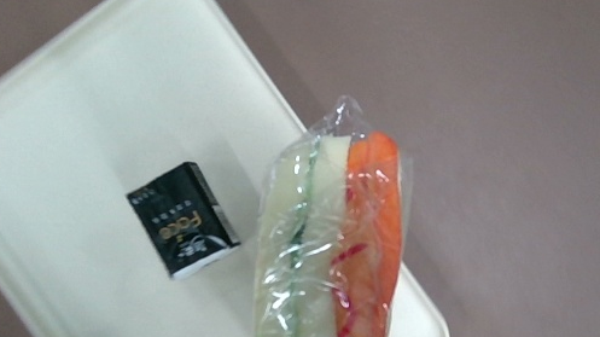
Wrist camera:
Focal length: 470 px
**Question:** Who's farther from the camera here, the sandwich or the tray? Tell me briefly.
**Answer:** The tray is the farther one.

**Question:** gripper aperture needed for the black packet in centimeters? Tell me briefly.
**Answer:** About 5.4 centimeters, judging by the image.

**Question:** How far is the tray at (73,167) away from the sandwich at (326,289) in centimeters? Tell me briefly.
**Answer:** The distance is about 31.5 centimeters.

